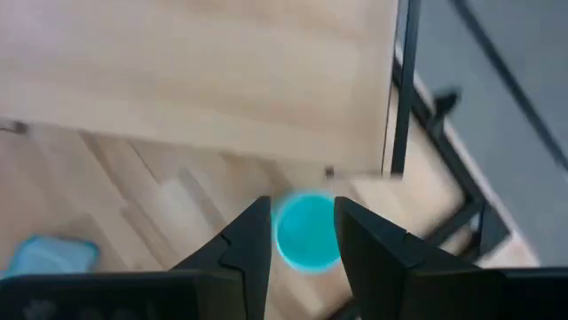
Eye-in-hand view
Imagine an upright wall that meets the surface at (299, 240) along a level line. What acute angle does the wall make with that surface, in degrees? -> About 69°.
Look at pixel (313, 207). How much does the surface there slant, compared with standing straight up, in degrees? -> About 82°.
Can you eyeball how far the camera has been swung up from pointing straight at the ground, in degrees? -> About 10°.
